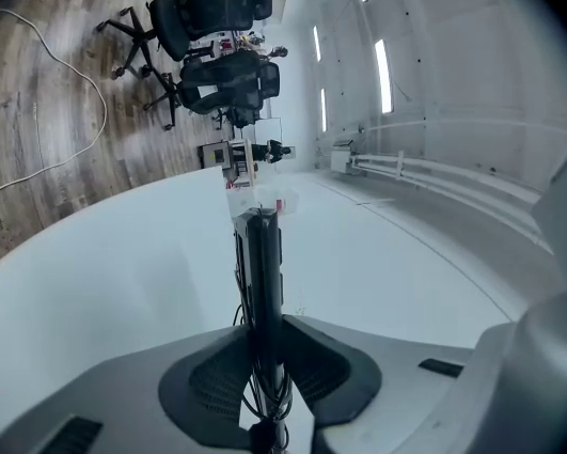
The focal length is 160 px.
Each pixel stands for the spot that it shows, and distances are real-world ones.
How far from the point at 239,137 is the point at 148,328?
5972 millimetres

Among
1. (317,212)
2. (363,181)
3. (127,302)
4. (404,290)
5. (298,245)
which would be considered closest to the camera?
(127,302)

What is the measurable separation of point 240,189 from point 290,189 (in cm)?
58.2

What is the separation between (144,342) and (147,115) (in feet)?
5.965

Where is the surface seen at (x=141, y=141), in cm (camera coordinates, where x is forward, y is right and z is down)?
(98.3, -117.5, -74.8)

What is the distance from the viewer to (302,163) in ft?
18.582

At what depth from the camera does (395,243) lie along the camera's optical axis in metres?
1.156

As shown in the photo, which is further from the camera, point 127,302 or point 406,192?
point 406,192

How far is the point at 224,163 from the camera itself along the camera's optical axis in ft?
7.877

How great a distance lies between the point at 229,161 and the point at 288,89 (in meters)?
4.344

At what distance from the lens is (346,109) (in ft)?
12.741

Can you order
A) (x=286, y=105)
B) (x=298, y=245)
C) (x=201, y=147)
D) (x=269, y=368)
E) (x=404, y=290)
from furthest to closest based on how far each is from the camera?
1. (x=286, y=105)
2. (x=201, y=147)
3. (x=298, y=245)
4. (x=404, y=290)
5. (x=269, y=368)

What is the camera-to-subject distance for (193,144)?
6.978 feet

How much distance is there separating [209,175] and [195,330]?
1.497 feet

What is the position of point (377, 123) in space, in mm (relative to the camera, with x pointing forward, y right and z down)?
(3001, 2089, -2284)

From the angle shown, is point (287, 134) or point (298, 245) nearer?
point (298, 245)

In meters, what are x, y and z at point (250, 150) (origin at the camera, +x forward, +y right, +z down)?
(2.948, -0.625, -1.509)

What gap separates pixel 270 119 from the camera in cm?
495.8

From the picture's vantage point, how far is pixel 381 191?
2.611 metres

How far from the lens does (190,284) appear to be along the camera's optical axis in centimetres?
29.4

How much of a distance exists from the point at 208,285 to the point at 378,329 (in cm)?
68.8

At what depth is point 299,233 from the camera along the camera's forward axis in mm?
1414

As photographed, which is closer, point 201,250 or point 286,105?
point 201,250
